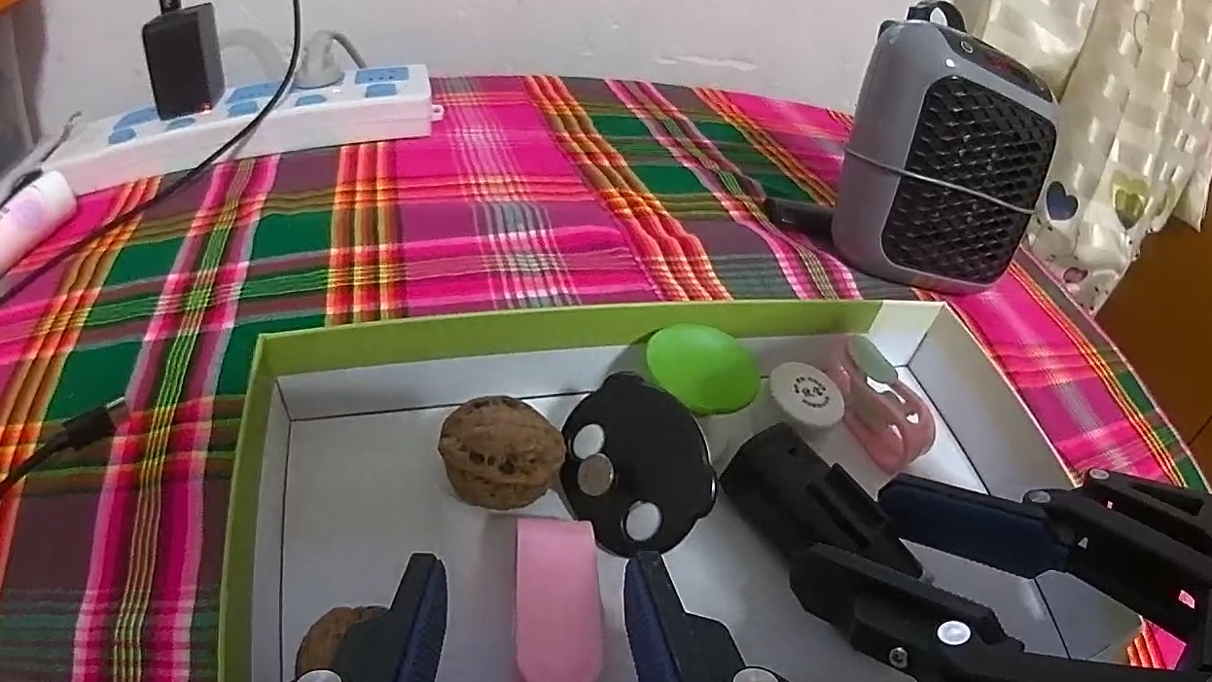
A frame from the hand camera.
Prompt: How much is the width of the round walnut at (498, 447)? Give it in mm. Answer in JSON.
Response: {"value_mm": 30}

